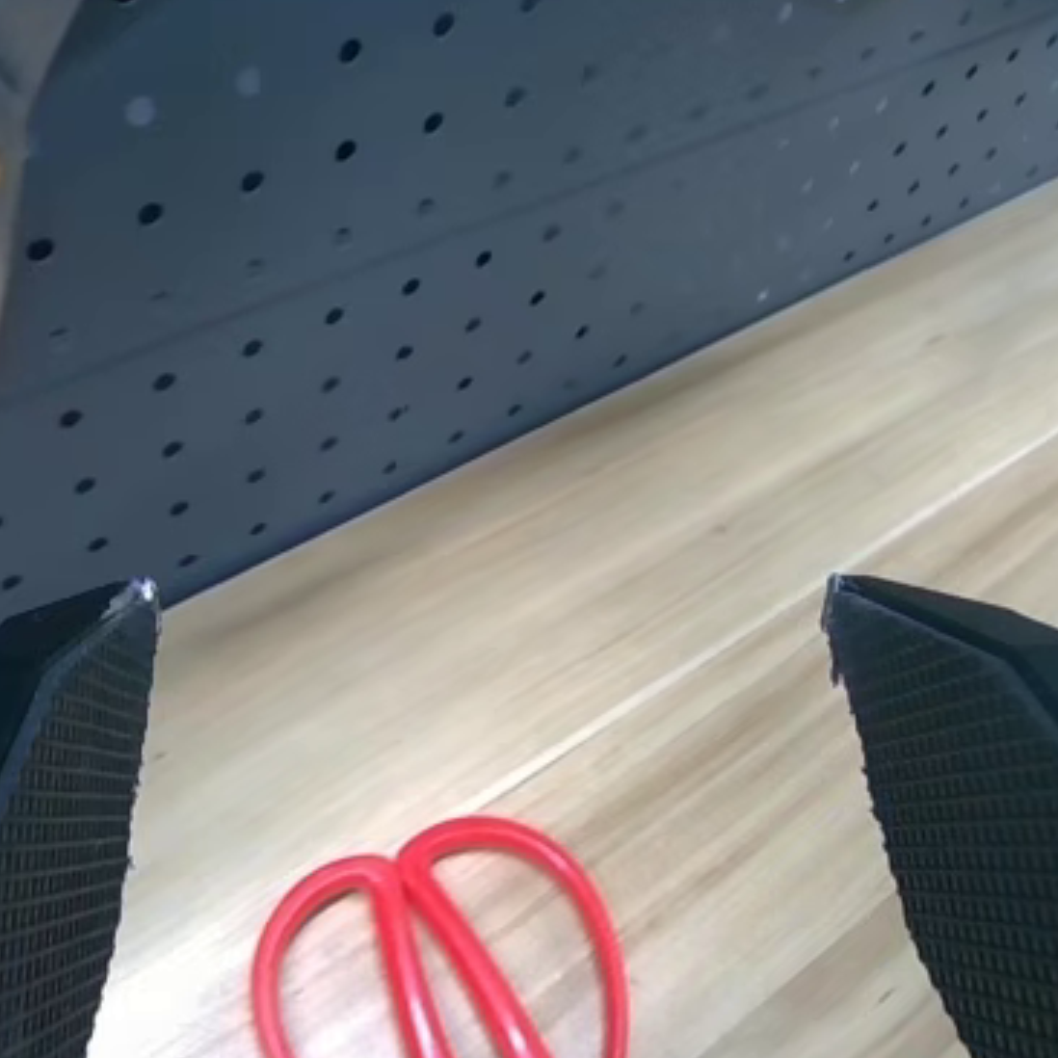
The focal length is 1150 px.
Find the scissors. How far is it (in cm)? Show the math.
Position in the image: (400, 883)
Edges: (255, 1007), (628, 1007)
Size in pixels = 628 - 255 = 373 px
True size ≈ 8.8 cm
Depth = focal length · true size / size in pixels = 1150 · 8.8 / 373 = 27.1 cm
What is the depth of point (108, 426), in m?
0.273
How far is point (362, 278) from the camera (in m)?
0.288
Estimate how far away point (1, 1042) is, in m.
0.066
